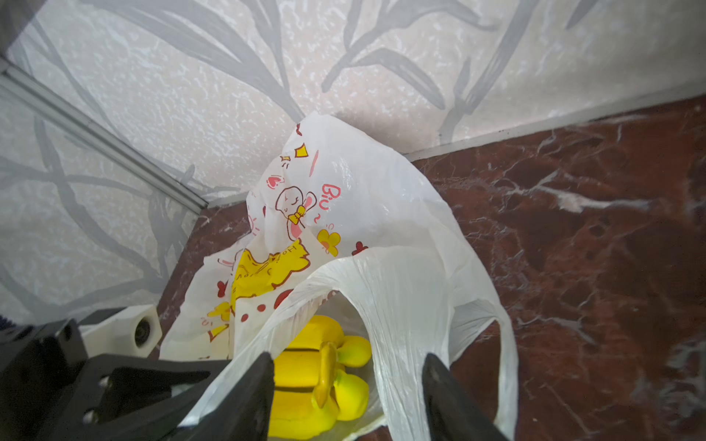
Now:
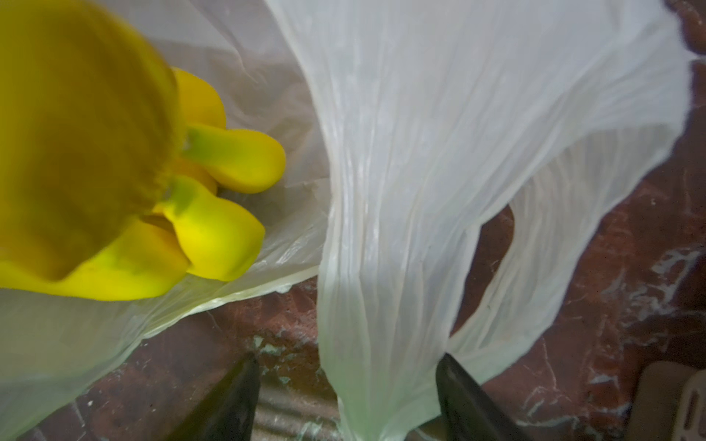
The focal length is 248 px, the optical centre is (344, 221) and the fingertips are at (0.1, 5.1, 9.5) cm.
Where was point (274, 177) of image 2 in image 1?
[367, 357]
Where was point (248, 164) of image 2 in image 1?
[356, 356]
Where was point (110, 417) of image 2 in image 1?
out of view
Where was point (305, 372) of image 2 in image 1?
out of view
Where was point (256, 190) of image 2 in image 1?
[362, 365]
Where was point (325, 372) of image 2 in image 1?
out of view
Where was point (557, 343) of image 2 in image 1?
out of view
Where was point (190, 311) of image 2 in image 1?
out of view
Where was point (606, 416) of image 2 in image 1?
out of view
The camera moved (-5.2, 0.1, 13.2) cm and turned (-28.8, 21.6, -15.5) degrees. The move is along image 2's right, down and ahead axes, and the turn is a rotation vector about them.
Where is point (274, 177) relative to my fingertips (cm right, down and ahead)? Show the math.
Same point in image 1: (367, 357)
Lens distortion: small, but non-square pixels can throw off triangulation
Depth ≈ 11.8 cm
Right of the camera = (x - centre x) · depth / focal length = (274 - 344) · 11.8 / 248 = -3.3 cm
Down from the camera = (y - centre y) · depth / focal length = (177 - 221) · 11.8 / 248 = -2.1 cm
Offset = (right, down, depth) - fingertips = (-3.3, -2.1, 11.8) - (0.1, 5.1, 9.5) = (-3.4, -7.2, 2.3) cm
Is that point where the fingertips would close? no
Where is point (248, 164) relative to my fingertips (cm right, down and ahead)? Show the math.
Same point in image 1: (356, 356)
Lens distortion: small, but non-square pixels can throw off triangulation
Depth ≈ 10.7 cm
Right of the camera ≈ -4.2 cm
Down from the camera ≈ -2.3 cm
Offset = (right, down, depth) - fingertips = (-4.2, -2.3, 10.7) - (0.1, 5.1, 9.5) = (-4.3, -7.4, 1.2) cm
Is that point where the fingertips would close? no
